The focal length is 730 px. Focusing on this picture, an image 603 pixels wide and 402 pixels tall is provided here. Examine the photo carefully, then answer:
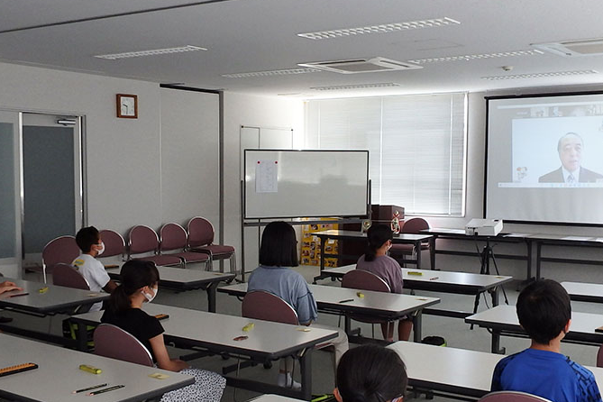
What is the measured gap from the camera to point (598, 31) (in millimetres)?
6070

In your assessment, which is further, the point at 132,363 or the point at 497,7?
the point at 497,7

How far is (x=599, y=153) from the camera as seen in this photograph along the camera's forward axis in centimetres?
986

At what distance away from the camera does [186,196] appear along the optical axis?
1050 cm

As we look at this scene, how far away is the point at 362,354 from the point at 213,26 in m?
4.45

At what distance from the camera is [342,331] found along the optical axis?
7.02 meters

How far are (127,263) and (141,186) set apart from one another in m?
5.90

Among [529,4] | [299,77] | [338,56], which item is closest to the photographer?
[529,4]

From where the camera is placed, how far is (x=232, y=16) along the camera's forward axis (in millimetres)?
5542

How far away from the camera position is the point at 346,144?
12210 mm

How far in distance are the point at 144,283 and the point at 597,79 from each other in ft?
24.3

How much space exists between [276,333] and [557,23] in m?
3.40

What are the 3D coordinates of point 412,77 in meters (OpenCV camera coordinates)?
(1.41, -1.55, 9.32)

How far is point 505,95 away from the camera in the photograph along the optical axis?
10508 mm

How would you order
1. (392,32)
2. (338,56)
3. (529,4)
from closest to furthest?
(529,4), (392,32), (338,56)

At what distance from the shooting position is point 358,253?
10.9 metres

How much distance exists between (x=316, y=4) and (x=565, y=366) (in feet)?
10.6

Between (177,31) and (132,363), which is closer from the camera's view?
(132,363)

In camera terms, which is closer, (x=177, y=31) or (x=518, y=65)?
(x=177, y=31)

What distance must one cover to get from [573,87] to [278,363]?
6333mm

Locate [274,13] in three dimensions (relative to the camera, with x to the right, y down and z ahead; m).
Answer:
(-0.20, -1.37, 5.41)

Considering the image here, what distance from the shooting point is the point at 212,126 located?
10912 millimetres

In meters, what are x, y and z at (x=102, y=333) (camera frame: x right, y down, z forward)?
(-1.05, 0.70, 3.81)
